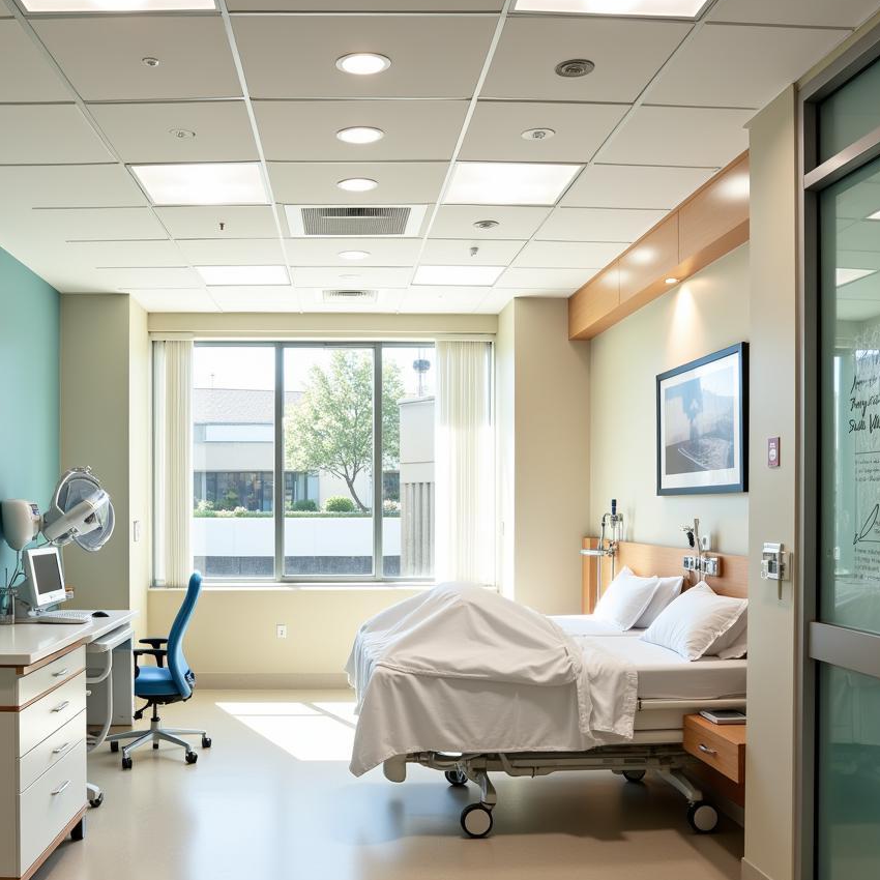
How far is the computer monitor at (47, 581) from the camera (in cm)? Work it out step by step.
Opposite edges: (39, 547), (48, 607)
Real span ≈ 31.8 cm
Apparent span = sqrt((48 - 39)^2 + (607 - 547)^2) = 61 px
Focal length ≈ 910 px
Distance = focal length * real span / apparent span = 910 * 31.8 / 61 = 474.4 cm
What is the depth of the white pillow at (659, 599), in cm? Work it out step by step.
Opposite edges: (669, 576), (645, 629)
Real span ≈ 30.8 cm
Apparent span = sqrt((669 - 645)^2 + (629 - 576)^2) = 58 px
Distance = focal length * real span / apparent span = 910 * 30.8 / 58 = 483.2 cm
